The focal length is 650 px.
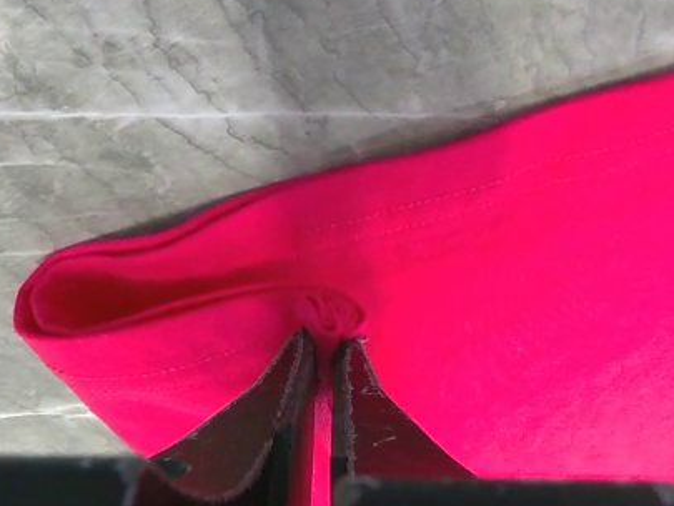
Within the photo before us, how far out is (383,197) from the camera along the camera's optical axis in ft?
0.512

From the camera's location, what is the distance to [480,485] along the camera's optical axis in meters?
0.033

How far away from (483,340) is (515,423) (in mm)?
54

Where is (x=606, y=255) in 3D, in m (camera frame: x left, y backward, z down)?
(-0.076, -0.181, 0.001)

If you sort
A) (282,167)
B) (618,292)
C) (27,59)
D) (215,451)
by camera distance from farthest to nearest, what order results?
(618,292), (282,167), (27,59), (215,451)

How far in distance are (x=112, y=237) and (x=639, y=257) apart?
143 millimetres

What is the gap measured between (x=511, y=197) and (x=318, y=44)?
6.2 centimetres

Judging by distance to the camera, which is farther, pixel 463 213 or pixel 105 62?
pixel 463 213

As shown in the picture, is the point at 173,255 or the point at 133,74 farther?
the point at 173,255

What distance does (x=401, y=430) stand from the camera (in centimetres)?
8.9

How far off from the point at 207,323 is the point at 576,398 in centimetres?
14.0

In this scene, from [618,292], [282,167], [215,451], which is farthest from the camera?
[618,292]

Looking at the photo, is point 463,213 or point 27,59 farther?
point 463,213

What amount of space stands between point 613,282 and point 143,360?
134 millimetres

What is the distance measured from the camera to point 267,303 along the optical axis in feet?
0.534

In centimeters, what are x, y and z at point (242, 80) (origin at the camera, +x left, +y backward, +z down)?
(1.9, -13.5, -3.5)

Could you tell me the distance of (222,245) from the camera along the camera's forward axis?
158 mm

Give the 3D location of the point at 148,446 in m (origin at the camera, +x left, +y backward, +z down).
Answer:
(0.057, -0.197, 0.059)

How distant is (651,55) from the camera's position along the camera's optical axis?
14.3cm

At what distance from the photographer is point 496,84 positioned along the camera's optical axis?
14.3 centimetres

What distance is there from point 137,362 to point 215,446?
0.091m

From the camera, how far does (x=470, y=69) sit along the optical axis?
14.0cm

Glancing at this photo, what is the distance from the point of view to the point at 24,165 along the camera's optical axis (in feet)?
0.468
